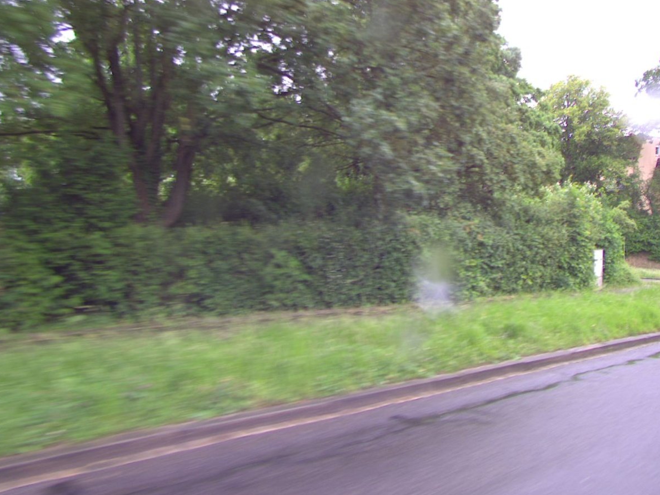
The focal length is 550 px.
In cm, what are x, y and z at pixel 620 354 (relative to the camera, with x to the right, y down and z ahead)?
(450, 159, 825)

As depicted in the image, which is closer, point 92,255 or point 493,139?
point 92,255

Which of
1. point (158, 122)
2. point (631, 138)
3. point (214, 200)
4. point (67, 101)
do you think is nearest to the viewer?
point (67, 101)

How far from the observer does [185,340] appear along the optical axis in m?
6.31

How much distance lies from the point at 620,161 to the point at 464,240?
45.3 meters

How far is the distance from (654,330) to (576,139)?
164 ft

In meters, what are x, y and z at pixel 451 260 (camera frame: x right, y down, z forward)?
(3.15, 0.33, 13.98)

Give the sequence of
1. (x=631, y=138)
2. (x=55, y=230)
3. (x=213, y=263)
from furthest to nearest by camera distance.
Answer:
(x=631, y=138), (x=213, y=263), (x=55, y=230)

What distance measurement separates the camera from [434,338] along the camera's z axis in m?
7.19

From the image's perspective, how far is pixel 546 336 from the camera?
829cm

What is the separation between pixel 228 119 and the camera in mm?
6813

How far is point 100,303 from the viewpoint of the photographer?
9.79 m

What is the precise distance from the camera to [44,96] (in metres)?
6.28

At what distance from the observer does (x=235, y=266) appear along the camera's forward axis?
10171 millimetres

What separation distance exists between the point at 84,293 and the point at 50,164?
79.1 inches

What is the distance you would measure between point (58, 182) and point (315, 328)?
4.96m

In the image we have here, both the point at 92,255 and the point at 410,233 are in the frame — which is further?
the point at 410,233

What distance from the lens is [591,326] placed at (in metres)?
9.21

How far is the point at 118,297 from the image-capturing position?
29.6 feet

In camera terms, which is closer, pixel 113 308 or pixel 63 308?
pixel 63 308

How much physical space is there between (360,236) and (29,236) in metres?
6.23

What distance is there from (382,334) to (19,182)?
5845 mm

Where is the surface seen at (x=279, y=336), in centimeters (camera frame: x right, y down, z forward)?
(-60, 103, 666)
